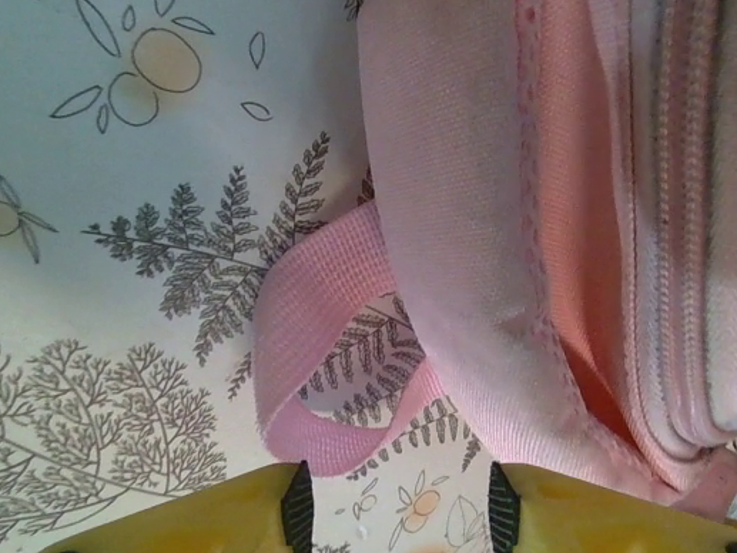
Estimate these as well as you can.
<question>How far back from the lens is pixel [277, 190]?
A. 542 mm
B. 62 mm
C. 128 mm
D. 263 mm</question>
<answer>C</answer>
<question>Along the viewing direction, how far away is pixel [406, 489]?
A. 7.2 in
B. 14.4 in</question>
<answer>A</answer>
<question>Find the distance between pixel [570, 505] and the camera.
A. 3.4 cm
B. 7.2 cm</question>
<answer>B</answer>
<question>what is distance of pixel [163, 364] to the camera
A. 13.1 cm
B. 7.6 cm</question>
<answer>A</answer>
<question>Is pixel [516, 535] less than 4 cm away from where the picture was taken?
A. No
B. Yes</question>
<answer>A</answer>
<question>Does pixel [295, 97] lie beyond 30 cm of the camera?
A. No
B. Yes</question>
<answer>A</answer>
